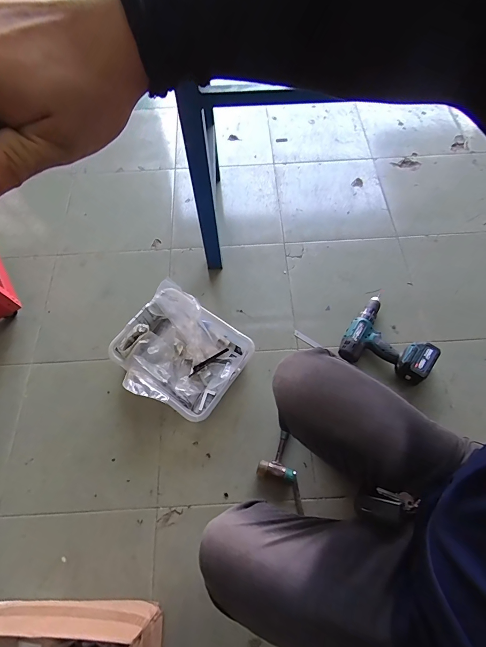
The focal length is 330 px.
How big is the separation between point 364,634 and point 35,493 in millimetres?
814

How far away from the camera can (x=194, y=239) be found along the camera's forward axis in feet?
4.09

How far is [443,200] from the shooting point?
1.31 meters

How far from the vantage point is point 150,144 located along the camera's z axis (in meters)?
1.32

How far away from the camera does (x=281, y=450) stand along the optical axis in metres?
0.88

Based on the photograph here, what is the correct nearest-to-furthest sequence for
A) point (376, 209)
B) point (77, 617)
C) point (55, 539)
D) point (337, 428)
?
1. point (337, 428)
2. point (77, 617)
3. point (55, 539)
4. point (376, 209)

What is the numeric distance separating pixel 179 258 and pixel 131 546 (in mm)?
858

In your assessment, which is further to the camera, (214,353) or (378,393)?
(214,353)

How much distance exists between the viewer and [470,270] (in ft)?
3.76

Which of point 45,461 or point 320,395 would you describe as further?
point 45,461

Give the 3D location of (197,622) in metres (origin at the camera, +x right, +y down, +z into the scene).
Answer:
(-0.102, 0.666, 0.738)

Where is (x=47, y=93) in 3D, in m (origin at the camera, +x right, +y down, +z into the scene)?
(-0.100, -0.117, 0.169)

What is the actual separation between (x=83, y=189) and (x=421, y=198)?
133.7 cm

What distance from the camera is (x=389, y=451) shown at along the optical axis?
0.50 meters

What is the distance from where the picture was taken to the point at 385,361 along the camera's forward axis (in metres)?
0.96

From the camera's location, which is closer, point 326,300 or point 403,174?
point 326,300

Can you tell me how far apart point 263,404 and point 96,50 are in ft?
2.92

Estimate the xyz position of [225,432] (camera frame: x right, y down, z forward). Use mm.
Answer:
(-50, 305, 926)

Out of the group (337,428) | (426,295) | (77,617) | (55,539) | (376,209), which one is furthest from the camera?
(376,209)

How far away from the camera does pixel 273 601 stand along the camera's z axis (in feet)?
1.60

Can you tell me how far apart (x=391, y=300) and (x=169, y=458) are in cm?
83.7

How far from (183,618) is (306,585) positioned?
45.1 centimetres

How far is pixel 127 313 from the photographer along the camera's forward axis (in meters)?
1.13
